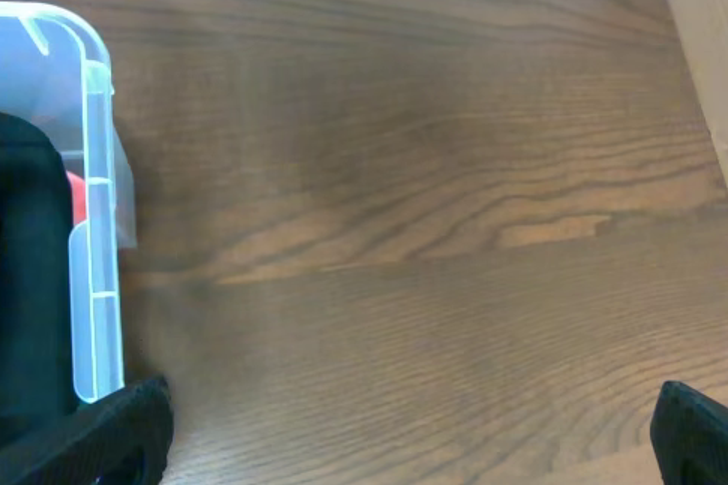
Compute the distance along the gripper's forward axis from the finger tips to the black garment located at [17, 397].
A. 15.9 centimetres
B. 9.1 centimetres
B. 9.1 centimetres

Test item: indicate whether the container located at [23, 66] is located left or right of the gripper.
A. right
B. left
B. left

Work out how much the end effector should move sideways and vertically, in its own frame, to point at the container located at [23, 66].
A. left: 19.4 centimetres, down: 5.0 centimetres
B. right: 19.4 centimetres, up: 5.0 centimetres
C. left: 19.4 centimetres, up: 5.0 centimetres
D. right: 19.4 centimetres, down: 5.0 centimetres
C. left: 19.4 centimetres, up: 5.0 centimetres

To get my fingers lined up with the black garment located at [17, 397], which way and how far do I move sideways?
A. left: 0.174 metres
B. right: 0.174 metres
A. left: 0.174 metres

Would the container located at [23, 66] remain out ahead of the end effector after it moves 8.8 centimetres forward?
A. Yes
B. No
A. Yes

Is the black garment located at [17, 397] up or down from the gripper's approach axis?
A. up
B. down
B. down

